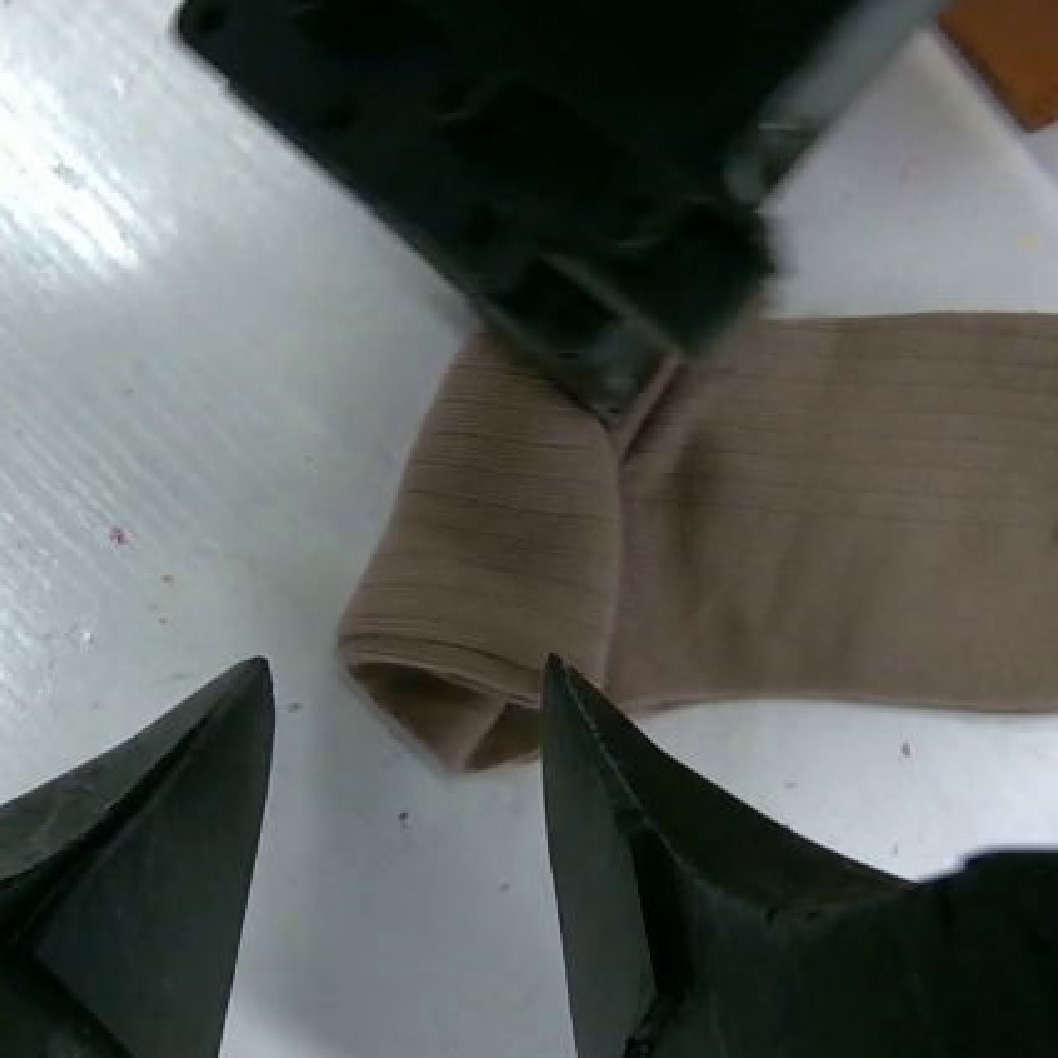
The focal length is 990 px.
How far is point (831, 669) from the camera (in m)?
0.203
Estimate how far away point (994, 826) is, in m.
0.210
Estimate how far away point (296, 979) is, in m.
0.182
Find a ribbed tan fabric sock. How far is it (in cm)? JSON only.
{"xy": [921, 508], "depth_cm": 20.8}
